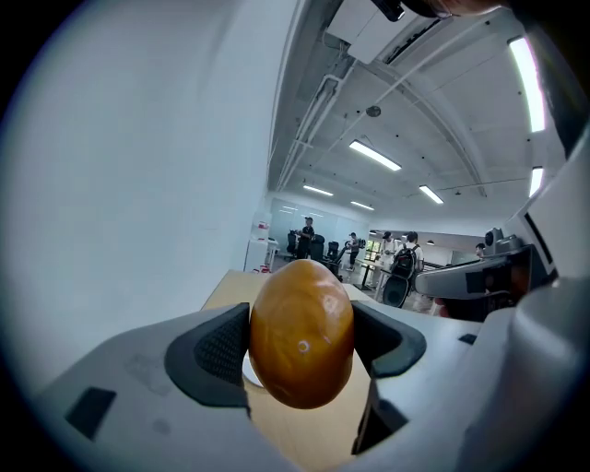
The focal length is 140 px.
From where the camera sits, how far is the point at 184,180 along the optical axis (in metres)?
0.23

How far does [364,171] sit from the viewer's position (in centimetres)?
396.3

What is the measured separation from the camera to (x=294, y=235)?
4.88 meters

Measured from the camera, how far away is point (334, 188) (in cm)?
509.8

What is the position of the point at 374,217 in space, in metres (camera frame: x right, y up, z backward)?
(3.258, 0.805, -5.296)

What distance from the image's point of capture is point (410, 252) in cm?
146.2

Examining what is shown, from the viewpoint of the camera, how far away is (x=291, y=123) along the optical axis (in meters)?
2.58

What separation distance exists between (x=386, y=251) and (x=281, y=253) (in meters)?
3.58

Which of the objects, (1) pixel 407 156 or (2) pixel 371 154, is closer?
(2) pixel 371 154

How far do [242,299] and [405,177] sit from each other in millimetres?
5083

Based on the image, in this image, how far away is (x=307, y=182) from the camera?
16.474ft

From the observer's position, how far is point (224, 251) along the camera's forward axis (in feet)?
2.35

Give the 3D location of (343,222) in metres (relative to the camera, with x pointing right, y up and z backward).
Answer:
(1.864, 0.546, -5.303)

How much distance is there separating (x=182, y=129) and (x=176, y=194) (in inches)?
4.81

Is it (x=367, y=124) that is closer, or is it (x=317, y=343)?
(x=317, y=343)

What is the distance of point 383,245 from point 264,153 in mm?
3450

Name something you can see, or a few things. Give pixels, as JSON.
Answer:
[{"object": "glossy orange-brown egg-shaped food", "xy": [301, 333]}]

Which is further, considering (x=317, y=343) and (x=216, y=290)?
(x=216, y=290)
